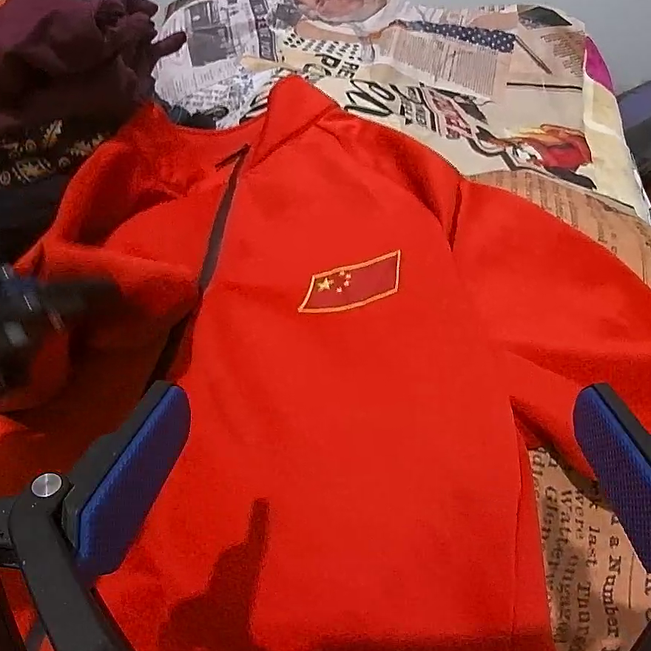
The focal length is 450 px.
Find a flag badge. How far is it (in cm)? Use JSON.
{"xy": [352, 282], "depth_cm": 24.7}
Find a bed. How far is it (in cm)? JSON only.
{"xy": [585, 119], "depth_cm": 59.6}
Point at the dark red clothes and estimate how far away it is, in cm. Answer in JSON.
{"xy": [30, 67], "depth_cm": 23.6}
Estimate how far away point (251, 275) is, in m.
0.28
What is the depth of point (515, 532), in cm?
12.6
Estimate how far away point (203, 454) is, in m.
0.18
